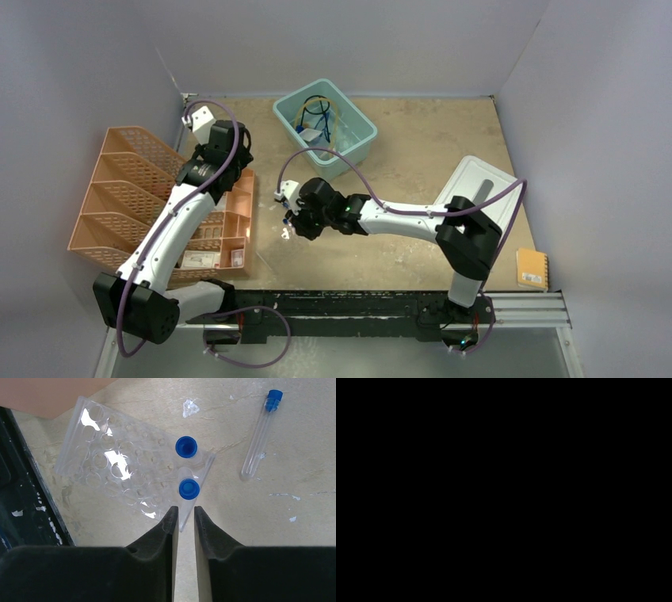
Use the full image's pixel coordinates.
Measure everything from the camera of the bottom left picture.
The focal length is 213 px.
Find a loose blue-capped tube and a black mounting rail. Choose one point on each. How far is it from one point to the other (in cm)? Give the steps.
Loose blue-capped tube: at (257, 446), depth: about 20.8 cm
Black mounting rail: at (7, 490), depth: about 23.6 cm
Offset in the image plane: about 27.6 cm
Depth offset = 23.6 - 20.8 = 2.8 cm
Total distance = sqrt(offset in the image plane^2 + depth offset^2) = sqrt(27.6^2 + 2.8^2) = 27.7 cm
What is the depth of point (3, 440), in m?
0.231
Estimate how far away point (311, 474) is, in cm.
20.6
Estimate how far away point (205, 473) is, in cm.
21.6
